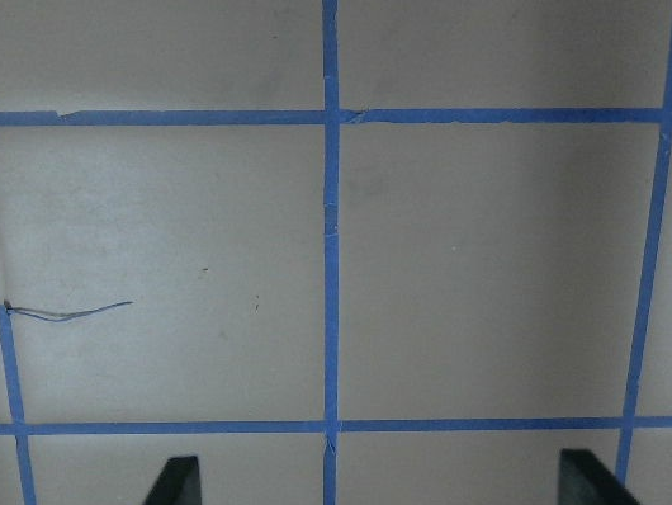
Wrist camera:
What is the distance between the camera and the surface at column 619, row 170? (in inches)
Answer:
Roughly 16.9 in
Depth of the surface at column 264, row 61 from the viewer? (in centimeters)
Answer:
Roughly 40.5 cm
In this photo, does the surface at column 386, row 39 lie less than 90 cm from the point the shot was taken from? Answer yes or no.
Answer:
Yes
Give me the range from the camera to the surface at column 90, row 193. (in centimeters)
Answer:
Roughly 42.3 cm
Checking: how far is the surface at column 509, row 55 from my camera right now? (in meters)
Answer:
Roughly 0.408 m
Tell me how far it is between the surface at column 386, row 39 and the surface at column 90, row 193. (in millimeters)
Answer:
Roughly 235 mm
